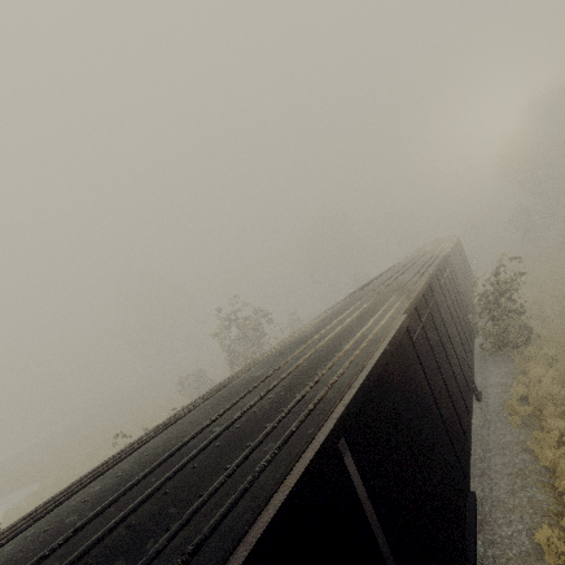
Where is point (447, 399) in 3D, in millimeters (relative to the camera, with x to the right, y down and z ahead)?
(3500, 2490, 8288)

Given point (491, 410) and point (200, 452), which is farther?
point (491, 410)

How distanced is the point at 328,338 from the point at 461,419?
453 cm

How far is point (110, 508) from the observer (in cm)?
320

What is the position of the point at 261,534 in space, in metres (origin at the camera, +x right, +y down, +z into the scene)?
(-0.11, 1.48, 2.40)

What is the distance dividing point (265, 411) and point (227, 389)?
5.22ft

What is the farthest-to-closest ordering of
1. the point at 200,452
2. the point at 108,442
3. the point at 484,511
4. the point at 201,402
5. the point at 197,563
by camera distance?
the point at 108,442, the point at 484,511, the point at 201,402, the point at 200,452, the point at 197,563

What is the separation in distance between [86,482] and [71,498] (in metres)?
0.21

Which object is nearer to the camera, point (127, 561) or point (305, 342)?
point (127, 561)

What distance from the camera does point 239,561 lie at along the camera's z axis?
2.24 m

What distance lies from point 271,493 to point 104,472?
218cm

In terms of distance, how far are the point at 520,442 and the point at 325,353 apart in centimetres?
789

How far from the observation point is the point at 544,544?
21.8ft

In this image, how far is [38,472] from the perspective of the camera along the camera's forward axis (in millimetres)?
34092

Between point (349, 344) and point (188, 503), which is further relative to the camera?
point (349, 344)

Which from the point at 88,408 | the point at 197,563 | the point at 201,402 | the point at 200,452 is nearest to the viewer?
the point at 197,563

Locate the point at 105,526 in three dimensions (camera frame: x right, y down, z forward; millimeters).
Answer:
(-1189, 1682, 2964)
